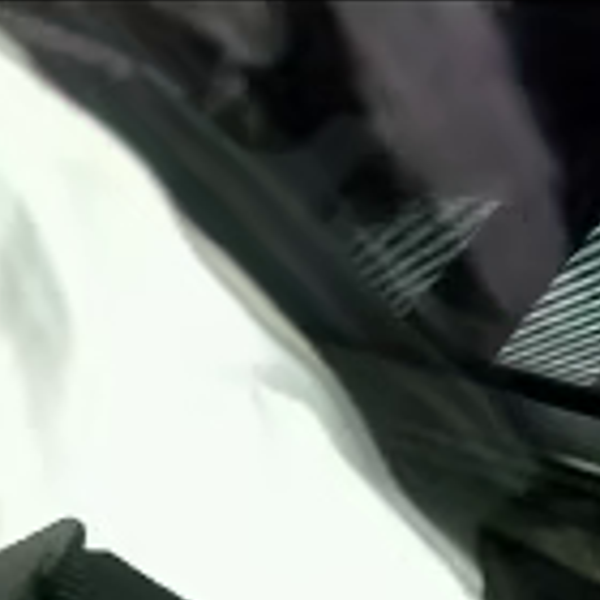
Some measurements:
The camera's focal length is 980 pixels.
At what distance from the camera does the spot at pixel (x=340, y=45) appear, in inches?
About 4.6 in

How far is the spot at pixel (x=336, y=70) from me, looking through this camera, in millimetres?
About 120 mm

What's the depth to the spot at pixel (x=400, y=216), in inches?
About 5.0 in

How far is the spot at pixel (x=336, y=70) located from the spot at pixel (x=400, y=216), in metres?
About 0.020 m

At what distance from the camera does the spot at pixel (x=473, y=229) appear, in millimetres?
About 122 mm

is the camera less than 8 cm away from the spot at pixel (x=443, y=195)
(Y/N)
N

